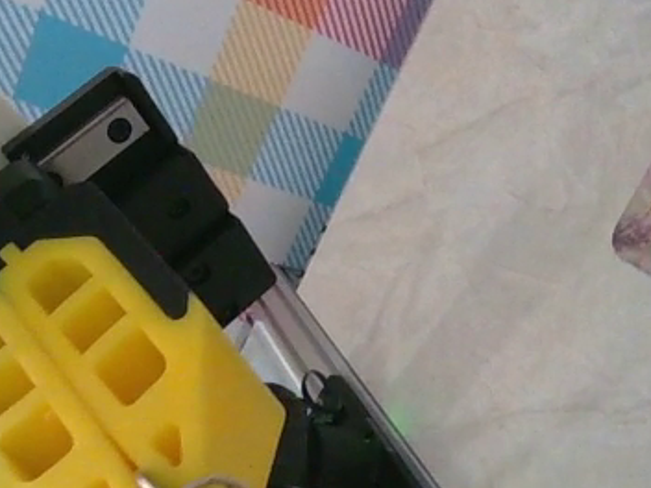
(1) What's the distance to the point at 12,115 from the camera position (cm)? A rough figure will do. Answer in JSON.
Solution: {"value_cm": 16}
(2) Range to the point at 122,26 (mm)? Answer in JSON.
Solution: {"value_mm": 697}
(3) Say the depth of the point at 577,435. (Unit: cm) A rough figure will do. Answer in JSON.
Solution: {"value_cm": 46}
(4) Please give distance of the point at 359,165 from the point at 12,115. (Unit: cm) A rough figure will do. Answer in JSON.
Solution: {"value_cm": 62}
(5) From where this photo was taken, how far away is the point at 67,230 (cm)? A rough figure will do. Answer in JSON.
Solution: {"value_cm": 13}
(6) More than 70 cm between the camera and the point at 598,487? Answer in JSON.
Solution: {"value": false}
